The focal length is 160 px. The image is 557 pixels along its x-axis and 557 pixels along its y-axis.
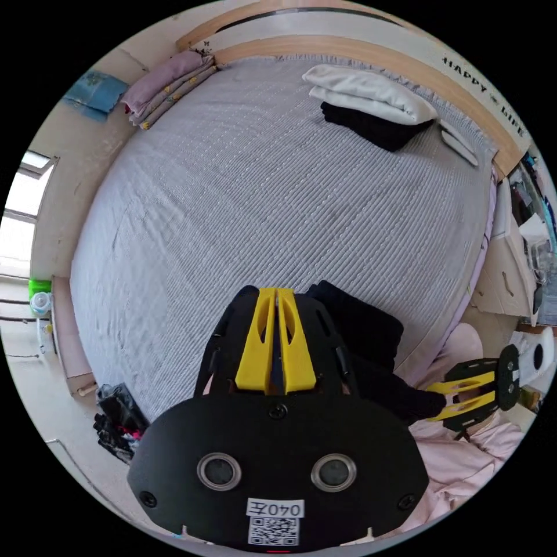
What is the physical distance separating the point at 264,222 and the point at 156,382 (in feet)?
2.15

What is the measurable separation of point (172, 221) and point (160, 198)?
0.16m

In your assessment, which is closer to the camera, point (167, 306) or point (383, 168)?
point (383, 168)

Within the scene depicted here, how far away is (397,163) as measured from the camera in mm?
289

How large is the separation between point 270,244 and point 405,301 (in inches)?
12.32

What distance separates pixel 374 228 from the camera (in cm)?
29.8

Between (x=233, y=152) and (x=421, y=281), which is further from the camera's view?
(x=233, y=152)

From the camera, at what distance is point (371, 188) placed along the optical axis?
0.31 m

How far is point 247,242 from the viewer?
371mm

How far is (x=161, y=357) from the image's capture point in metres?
0.42

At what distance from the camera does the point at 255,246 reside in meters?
0.36

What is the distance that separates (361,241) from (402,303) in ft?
0.50

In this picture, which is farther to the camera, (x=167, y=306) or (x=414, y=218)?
(x=167, y=306)

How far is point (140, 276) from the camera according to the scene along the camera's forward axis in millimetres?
460

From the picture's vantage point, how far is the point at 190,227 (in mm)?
415

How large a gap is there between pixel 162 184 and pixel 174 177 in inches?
2.93

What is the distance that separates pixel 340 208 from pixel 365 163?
0.16 m

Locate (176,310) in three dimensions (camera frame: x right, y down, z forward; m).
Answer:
(-0.301, 0.077, 0.410)

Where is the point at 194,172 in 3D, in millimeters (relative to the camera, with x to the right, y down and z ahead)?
(-291, -374, 428)

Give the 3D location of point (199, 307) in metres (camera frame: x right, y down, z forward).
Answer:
(-0.211, 0.062, 0.391)

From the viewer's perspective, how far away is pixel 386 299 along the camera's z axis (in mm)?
284
